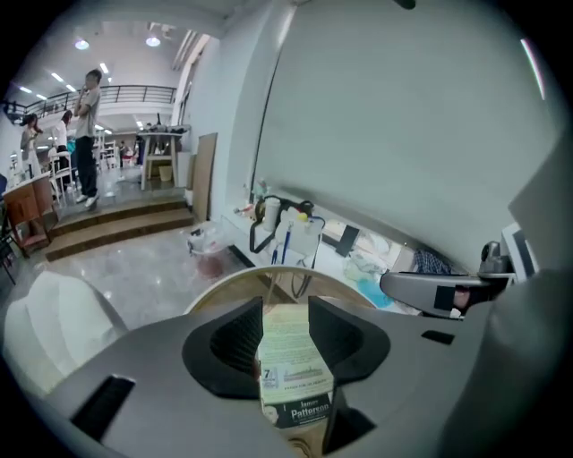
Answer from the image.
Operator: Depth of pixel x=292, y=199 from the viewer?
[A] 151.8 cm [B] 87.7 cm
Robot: [B]
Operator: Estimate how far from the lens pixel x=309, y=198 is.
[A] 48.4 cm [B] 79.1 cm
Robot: [B]
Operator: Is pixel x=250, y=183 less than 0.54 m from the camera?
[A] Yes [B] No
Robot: [B]
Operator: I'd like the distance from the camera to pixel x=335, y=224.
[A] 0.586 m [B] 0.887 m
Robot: [B]
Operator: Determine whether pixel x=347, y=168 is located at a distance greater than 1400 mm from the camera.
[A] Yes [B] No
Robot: [B]
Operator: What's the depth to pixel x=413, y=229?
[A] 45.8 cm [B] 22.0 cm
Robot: [A]
